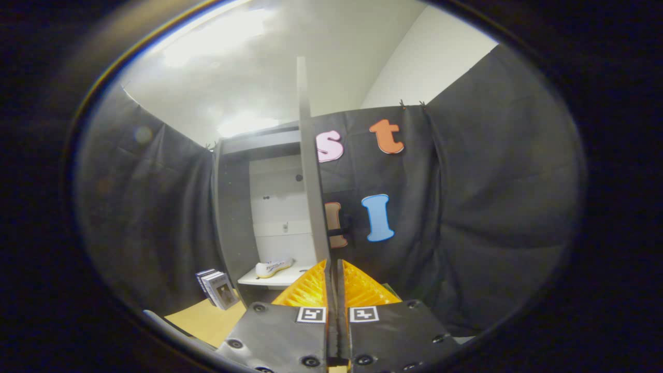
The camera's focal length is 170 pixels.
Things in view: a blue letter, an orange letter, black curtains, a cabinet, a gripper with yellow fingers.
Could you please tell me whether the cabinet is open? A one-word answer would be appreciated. Yes
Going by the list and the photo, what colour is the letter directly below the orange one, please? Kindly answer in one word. Blue
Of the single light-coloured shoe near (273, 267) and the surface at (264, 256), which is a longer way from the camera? surface at (264, 256)
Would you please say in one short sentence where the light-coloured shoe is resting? The shoe is on the white bottom surface inside the cabinet.
